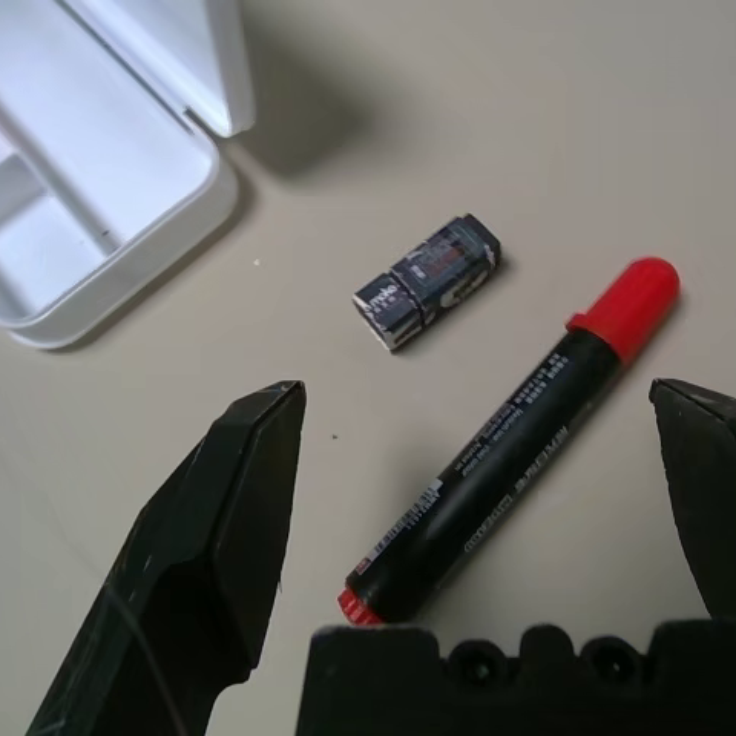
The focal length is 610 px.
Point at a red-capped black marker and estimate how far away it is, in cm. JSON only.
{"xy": [482, 483], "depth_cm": 14.9}
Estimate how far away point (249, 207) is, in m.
0.20
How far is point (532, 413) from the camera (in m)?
0.15
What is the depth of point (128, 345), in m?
0.18
